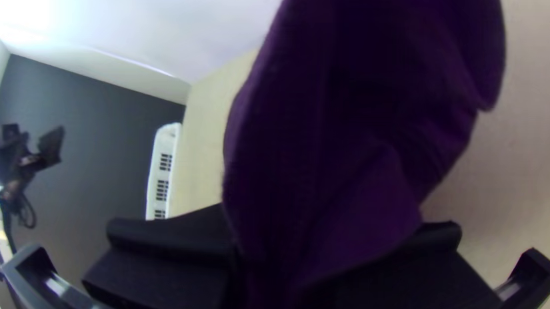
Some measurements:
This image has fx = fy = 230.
> Checking: how far is point (146, 88) from my camera right now? Use centimetres. Tell me briefly.
The camera depth at point (146, 88) is 125.4 cm.
> How far off is point (138, 180) from whoever took this picture? Use centimetres. Use a full sentence.
From the look of it, point (138, 180) is 137.9 cm from the camera.
> Of the two, point (448, 202) and point (101, 98), which is closest to the camera? Use a full sentence.
Of point (448, 202) and point (101, 98), the one in front from the camera's view is point (448, 202).
> Who's closer to the camera, point (462, 172) or point (197, 194)? Use a full sentence.
Of the two, point (462, 172) and point (197, 194), the one nearest the camera is point (462, 172).
> What's the length of the vector from point (138, 180) to point (448, 202)? Use centimetres. Use a full sentence.
The segment joining point (138, 180) and point (448, 202) has a length of 164.8 cm.
> How far away does point (224, 6) sit from the point where this was shot? Use centimetres. Tell me briefly.
Point (224, 6) lies at roughly 44.6 cm from the camera.
